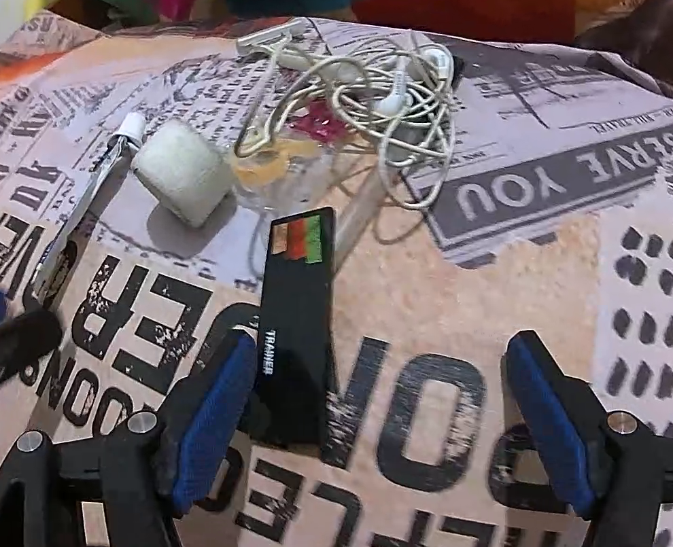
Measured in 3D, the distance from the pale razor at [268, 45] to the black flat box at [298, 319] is 7 in.
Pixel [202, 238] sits 6 in from the camera.
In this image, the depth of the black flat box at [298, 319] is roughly 5 in.
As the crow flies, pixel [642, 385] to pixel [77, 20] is 31 in.
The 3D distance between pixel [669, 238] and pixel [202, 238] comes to 7 in.
